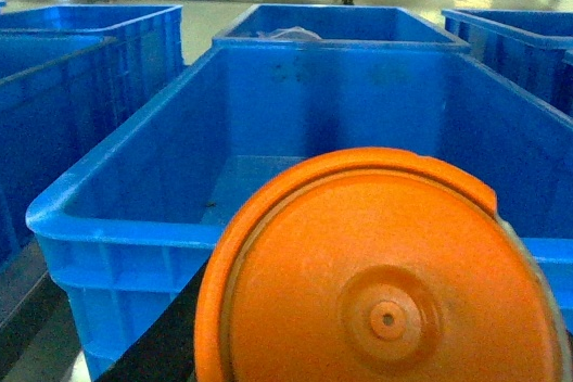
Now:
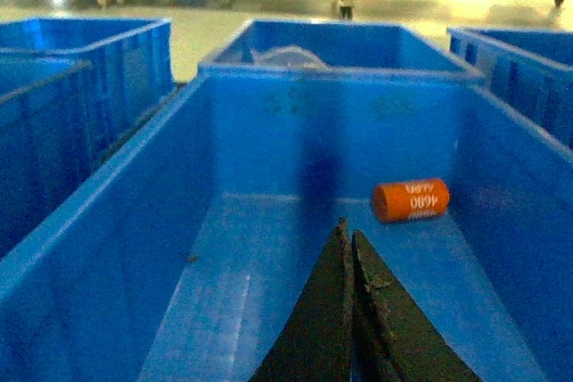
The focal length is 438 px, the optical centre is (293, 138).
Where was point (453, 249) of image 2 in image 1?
hidden
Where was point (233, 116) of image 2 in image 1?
[245, 83]
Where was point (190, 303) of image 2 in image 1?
hidden
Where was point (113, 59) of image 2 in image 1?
[132, 39]
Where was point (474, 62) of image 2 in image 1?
[467, 38]
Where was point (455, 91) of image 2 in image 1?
[442, 58]
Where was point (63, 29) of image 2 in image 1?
[80, 17]
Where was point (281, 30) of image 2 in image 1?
[285, 14]
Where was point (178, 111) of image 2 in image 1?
[199, 72]
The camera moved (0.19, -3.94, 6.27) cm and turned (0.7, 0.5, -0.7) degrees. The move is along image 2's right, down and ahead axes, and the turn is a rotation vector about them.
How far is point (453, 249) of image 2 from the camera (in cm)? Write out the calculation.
Match in image 1: hidden, so can't triangulate
Depth ≈ 45.9 cm
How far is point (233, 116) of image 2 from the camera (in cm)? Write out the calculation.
Match in image 1: (245, 83)
Lens distortion: small
Without the rotation = (245, 83) rotated by (-0.7, -0.5, 0.7) degrees = (242, 88)
Disparity in y = 88 - 116 = -28 px
Pixels from centre = 88 - 138 = -50 px
Depth = (focal length · move down - pixels from centre · move ahead) / disparity = (438 · (-3.94) - (-50) · 6.27) / (-28) = (-1725.72 - (-313.5)) / (-28) = -1412.22 / (-28) = 50.4 cm
